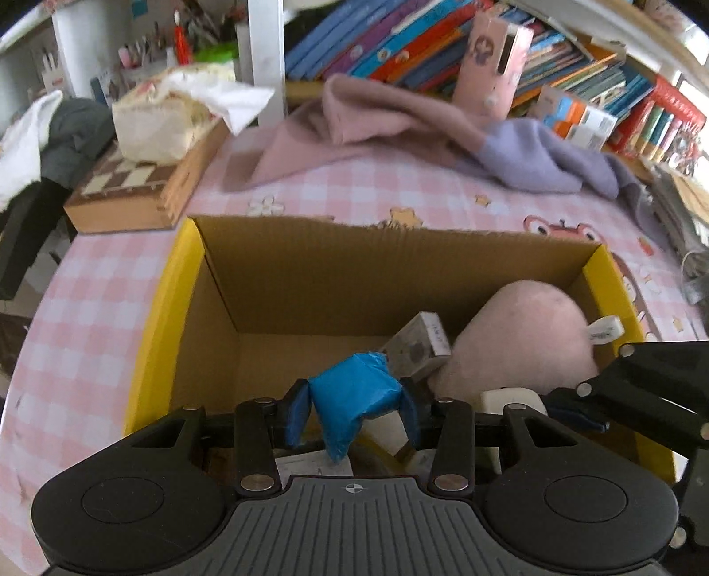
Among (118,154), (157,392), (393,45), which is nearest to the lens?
(157,392)

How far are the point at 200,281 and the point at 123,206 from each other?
20.1 cm

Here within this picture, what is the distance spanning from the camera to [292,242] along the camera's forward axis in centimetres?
15.7

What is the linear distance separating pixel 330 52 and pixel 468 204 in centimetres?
30.7

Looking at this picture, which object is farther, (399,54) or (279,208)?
(399,54)

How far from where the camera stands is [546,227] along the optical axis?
0.337m

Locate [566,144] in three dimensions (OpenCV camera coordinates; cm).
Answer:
(29.3, -22.5, 35.1)

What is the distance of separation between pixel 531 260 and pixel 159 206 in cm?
30.8

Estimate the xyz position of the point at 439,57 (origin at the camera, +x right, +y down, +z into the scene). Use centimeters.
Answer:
(12.2, -36.4, 37.2)

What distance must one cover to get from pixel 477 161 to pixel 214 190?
30.7cm

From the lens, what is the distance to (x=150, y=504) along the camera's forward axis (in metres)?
0.046

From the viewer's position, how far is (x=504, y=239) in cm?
15.5

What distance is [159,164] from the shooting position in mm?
273

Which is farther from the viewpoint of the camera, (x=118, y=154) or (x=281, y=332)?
(x=118, y=154)

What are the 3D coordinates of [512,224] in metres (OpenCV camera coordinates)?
(0.173, -0.090, 0.332)

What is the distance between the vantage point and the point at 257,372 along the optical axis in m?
0.222

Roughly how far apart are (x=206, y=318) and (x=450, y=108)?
0.345m

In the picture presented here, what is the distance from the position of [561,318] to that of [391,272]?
0.093 m

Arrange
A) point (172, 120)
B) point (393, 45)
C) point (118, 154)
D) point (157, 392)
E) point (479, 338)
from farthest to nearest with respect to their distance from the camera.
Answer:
1. point (393, 45)
2. point (118, 154)
3. point (172, 120)
4. point (479, 338)
5. point (157, 392)

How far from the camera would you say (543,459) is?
6.1 centimetres

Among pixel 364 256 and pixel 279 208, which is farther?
pixel 279 208

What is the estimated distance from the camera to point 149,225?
0.916 feet

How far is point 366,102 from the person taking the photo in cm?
32.9
